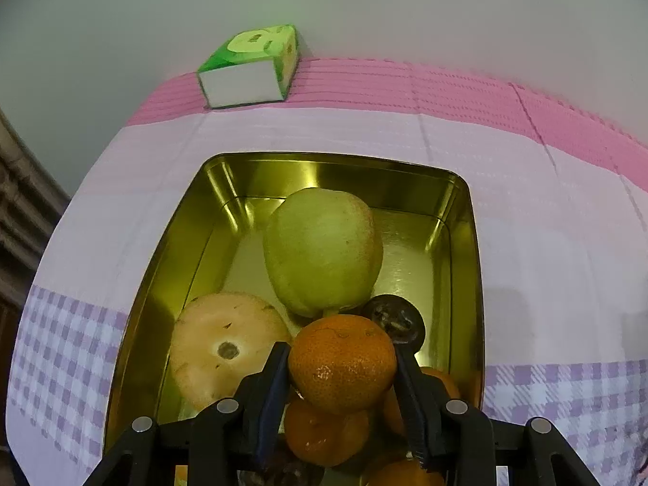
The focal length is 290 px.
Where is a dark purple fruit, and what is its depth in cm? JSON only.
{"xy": [287, 480], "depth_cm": 11.5}
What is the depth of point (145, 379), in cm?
13.7
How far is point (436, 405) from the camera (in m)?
0.078
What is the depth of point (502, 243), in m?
0.197
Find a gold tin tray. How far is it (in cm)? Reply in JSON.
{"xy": [210, 246], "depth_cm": 19.9}
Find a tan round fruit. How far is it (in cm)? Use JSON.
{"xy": [223, 335], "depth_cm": 12.6}
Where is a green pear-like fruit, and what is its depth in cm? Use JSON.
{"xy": [321, 236], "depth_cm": 13.2}
